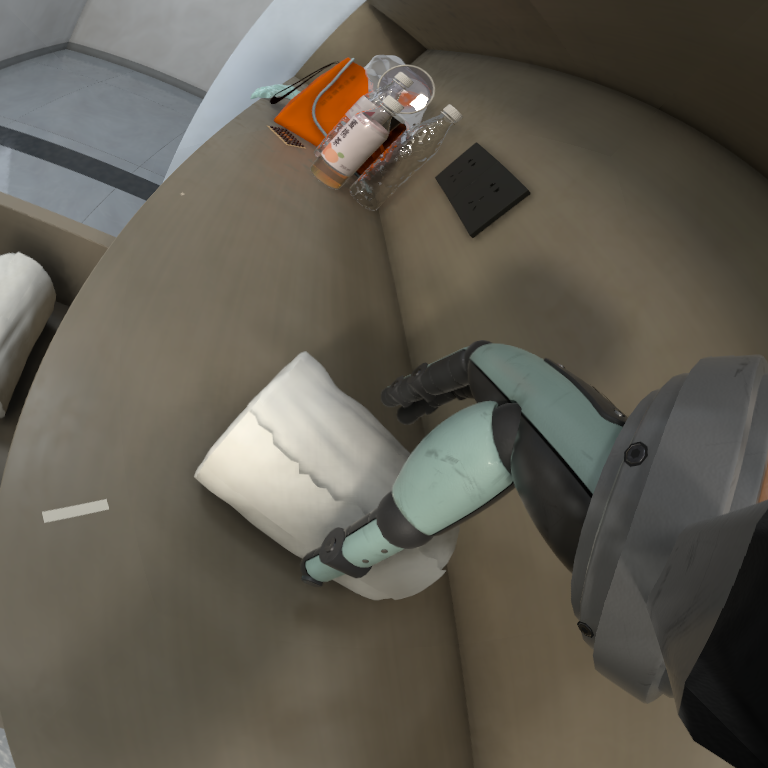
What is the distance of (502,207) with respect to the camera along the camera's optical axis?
12.31 inches

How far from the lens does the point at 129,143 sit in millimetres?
1157

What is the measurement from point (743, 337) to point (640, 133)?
23.6 centimetres

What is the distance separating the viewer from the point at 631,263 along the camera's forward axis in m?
0.201

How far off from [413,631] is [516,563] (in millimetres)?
89

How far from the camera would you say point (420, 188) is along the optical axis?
46.8cm

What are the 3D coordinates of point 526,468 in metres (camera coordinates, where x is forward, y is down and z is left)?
(0.064, 0.017, -0.029)

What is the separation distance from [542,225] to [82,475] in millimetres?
394

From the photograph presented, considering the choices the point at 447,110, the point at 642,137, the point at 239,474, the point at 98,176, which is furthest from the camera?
the point at 98,176

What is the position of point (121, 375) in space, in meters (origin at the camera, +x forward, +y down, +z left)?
(0.147, -0.005, 0.145)

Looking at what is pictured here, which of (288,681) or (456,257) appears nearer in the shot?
(288,681)

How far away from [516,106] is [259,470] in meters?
0.557

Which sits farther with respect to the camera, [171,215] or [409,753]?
[171,215]

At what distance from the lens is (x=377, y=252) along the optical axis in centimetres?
44.9

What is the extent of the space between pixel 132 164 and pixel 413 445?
197.6 cm

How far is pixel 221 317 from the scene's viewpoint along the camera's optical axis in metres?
0.216

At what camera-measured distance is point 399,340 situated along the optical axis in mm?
369

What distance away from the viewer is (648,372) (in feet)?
0.581

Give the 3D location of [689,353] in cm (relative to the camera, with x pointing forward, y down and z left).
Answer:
(15.6, -2.0, -20.0)

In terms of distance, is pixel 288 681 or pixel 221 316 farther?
pixel 221 316

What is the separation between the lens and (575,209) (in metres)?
0.250

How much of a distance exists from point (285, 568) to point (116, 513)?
3.78 inches

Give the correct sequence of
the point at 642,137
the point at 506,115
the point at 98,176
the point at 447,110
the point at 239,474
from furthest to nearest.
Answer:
the point at 98,176 > the point at 447,110 > the point at 506,115 > the point at 642,137 > the point at 239,474
